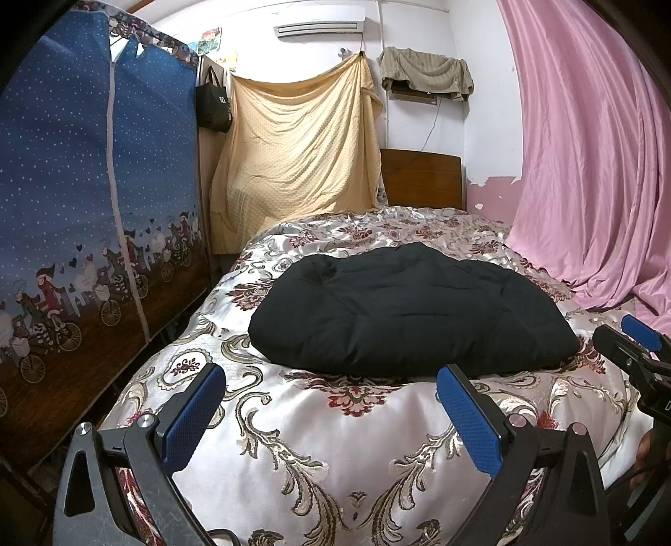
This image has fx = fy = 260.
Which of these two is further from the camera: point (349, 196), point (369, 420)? Point (349, 196).
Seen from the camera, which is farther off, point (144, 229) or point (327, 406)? Point (144, 229).
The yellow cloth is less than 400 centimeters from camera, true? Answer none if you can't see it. Yep.
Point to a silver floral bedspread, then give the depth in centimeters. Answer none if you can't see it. (336, 441), 17.0 centimeters
